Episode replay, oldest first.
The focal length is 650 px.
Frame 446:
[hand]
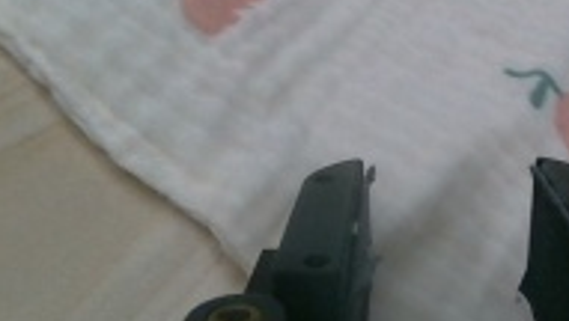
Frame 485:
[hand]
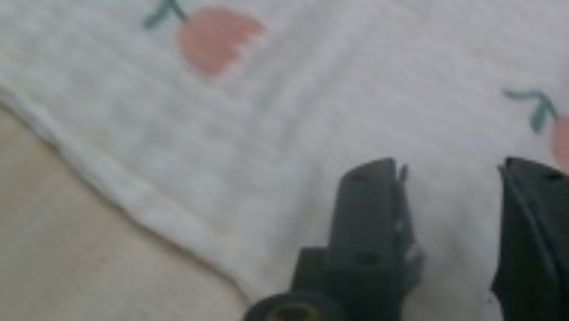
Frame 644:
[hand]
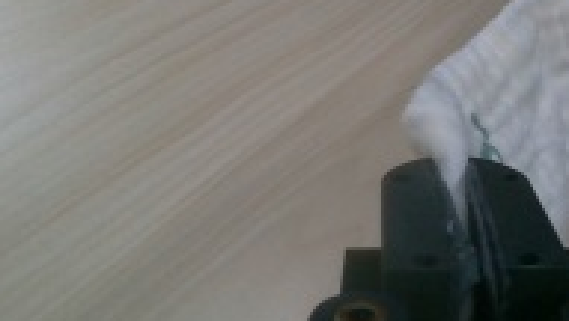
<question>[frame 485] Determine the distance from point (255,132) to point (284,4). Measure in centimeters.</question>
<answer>Roughly 3.4 centimeters.</answer>
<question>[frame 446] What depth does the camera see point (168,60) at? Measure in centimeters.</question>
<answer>Roughly 13.8 centimeters.</answer>
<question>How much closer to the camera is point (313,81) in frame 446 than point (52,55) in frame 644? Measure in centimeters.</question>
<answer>15.6 centimeters.</answer>
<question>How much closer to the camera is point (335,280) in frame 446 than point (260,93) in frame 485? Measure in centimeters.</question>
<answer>6.6 centimeters.</answer>
